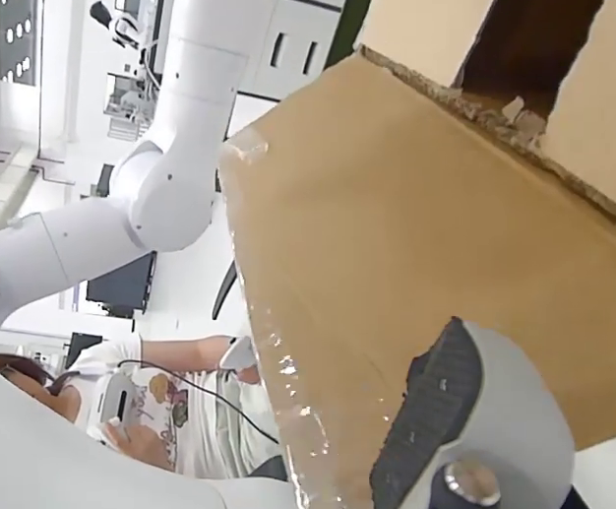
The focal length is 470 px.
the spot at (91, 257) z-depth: 20 in.
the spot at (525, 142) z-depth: 8 in.
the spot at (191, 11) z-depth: 17 in.
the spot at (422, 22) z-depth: 11 in.
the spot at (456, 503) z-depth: 3 in.
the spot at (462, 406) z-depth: 3 in.
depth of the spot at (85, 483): 12 in.
